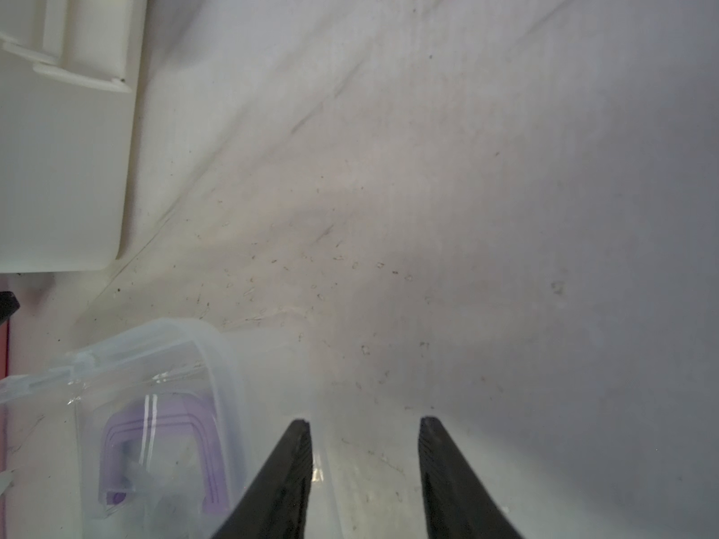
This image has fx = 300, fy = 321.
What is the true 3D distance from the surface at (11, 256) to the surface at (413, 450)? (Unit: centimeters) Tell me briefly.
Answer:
Just about 23.6 cm.
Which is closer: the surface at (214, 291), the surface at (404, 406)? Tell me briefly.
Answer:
The surface at (404, 406), by the look of it.
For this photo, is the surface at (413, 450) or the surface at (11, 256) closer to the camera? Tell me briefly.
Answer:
It's the surface at (413, 450).
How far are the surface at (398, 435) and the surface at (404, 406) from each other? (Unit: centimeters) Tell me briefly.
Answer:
roughly 1.1 cm
